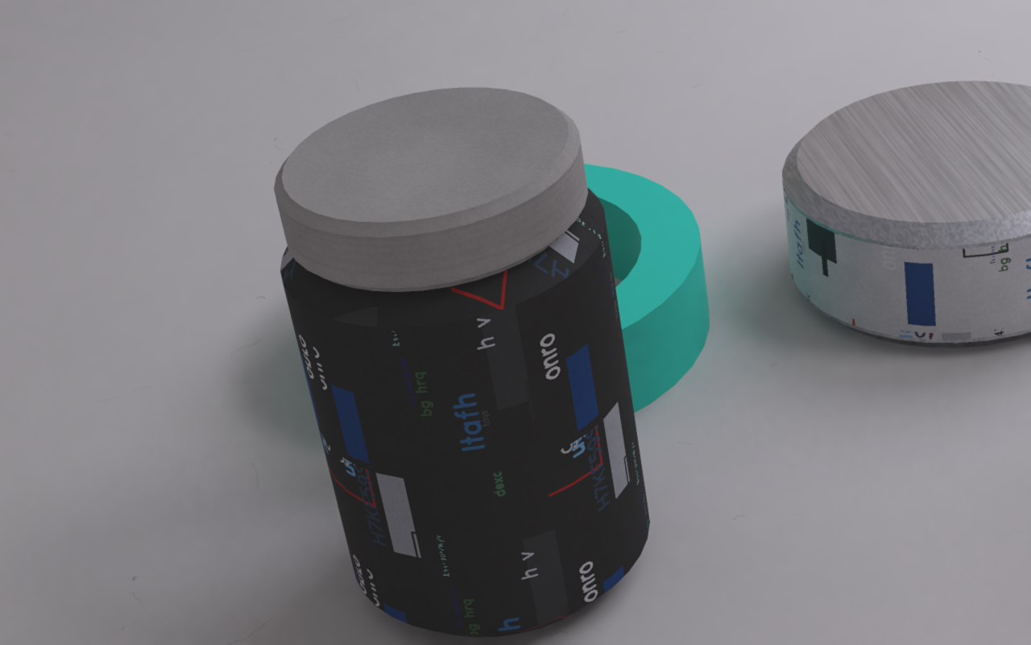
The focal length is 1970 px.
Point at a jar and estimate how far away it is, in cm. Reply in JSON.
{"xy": [465, 358], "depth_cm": 37.1}
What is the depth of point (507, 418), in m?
0.379
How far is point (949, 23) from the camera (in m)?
0.641
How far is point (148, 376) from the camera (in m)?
0.527
